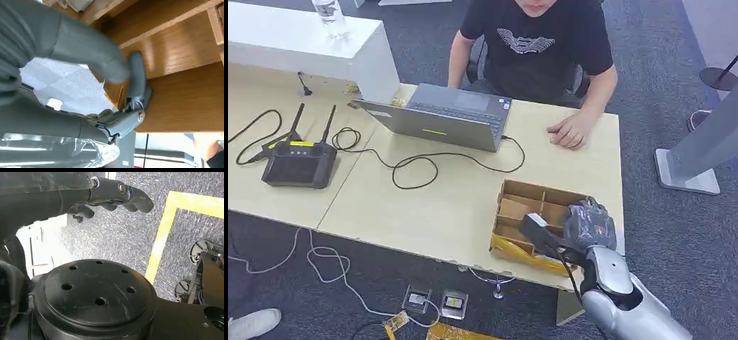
pixel column 184, row 160 observed depth: 4.45 metres.
Euclidean distance the pale sheet at column 64, row 87 to pixel column 102, row 107: 0.80 metres.
the pale sheet at column 64, row 87 z distance from camera: 2.43 metres.
nearest to cam (pixel column 54, row 80|pixel column 102, row 107): Pixel column 54, row 80.
point-to-point distance pixel column 184, row 160–pixel column 51, row 76: 4.54 metres.
camera depth of pixel column 34, row 68: 2.11 metres.
pixel column 51, row 76 depth estimate: 2.21 metres.
